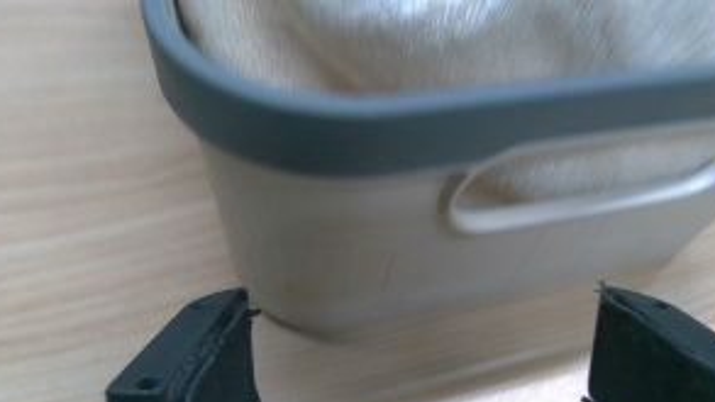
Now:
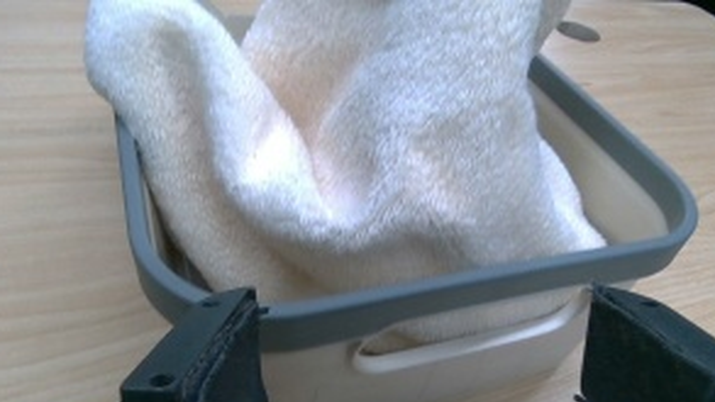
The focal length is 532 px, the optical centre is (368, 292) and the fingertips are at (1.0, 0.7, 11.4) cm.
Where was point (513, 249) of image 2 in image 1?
[682, 51]
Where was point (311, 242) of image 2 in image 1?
[396, 22]
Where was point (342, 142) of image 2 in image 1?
out of view
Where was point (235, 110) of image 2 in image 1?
out of view
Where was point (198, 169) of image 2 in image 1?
out of view
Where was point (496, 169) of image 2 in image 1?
out of view
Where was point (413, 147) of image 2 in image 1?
out of view
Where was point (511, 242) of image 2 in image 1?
[680, 38]
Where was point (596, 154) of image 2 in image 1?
out of view
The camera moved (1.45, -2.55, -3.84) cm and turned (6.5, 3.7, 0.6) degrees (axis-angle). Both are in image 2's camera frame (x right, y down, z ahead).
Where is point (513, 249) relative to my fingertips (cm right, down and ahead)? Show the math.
Same point in image 1: (682, 51)
Lens distortion: small
Corrected for the turn = (682, 51) rotated by (-6.5, -3.7, -0.6) degrees = (623, 124)
Shift in y = 124 - 249 = -125 px
Pixels from centre = 124 - 292 = -168 px
Depth = (focal length · move down - pixels from centre · move ahead) / shift = (532 · (-2.55) - (-168) · (-3.84)) / (-125) = (-1356.6 - 645.12) / (-125) = -2001.72 / (-125) = 16.0 cm
Right of the camera = (x - centre x) · depth / focal length = (513 - 368) · 16.0 / 532 = 4.4 cm
Down from the camera = (y - centre y) · depth / focal length = (249 - 292) · 16.0 / 532 = -1.3 cm
From the fingertips = (right, down, depth) - fingertips = (4.4, -1.3, 16.0) - (1.0, 0.7, 11.4) = (3.4, -2.0, 4.6) cm
Between the fingers? no
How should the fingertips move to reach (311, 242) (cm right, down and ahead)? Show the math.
Same point in image 1: (396, 22)
Lens distortion: small
Corrected for the turn = (396, 22) rotated by (-6.5, -3.7, -0.6) degrees = (359, 94)
Shift in y = 94 - 242 = -148 px
Pixels from centre = 94 - 292 = -198 px
Depth = (focal length · move down - pixels from centre · move ahead) / shift = (532 · (-2.55) - (-198) · (-3.84)) / (-148) = (-1356.6 - 760.32) / (-148) = -2116.92 / (-148) = 14.3 cm
Right of the camera = (x - centre x) · depth / focal length = (311 - 368) · 14.3 / 532 = -1.5 cm
Down from the camera = (y - centre y) · depth / focal length = (242 - 292) · 14.3 / 532 = -1.3 cm
From the fingertips = (right, down, depth) - fingertips = (-1.5, -1.3, 14.3) - (1.0, 0.7, 11.4) = (-2.5, -2.0, 2.9) cm
Between the fingers? no
